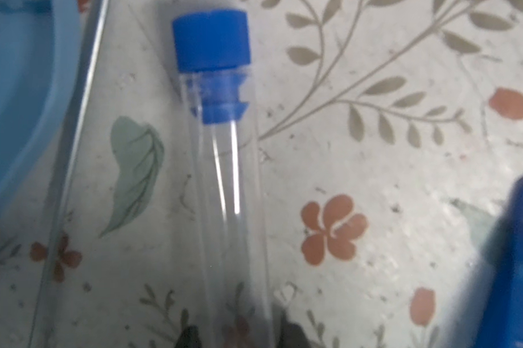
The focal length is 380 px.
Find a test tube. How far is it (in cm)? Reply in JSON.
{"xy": [227, 189], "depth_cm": 8.9}
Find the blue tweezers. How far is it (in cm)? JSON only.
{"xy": [520, 319], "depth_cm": 8.4}
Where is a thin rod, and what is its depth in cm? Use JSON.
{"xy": [93, 35], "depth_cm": 8.7}
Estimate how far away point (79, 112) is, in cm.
8.9
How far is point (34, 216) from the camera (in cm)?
9.4
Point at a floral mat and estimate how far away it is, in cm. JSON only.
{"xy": [400, 83], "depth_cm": 8.7}
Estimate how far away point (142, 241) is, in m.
0.09
